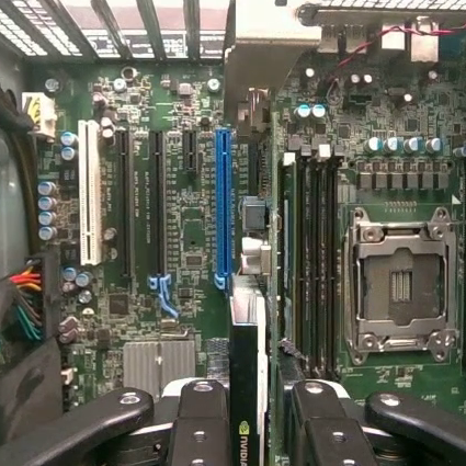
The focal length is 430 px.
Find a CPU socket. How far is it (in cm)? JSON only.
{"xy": [398, 264], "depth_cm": 28.1}
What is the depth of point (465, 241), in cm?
28.4
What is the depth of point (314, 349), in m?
0.28
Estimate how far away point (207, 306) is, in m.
0.28
